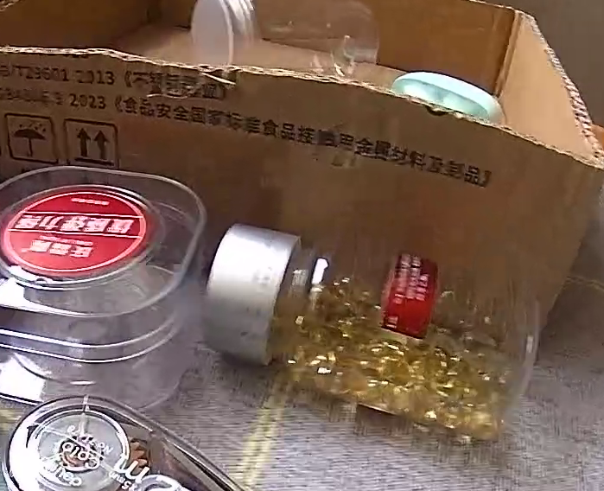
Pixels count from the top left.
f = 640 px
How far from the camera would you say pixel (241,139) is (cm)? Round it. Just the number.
20
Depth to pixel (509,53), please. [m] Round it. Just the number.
0.39
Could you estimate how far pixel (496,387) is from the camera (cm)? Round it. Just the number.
18
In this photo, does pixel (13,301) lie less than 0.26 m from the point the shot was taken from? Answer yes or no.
yes
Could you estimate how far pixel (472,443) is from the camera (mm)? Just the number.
188
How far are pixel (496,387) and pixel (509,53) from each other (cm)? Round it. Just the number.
28
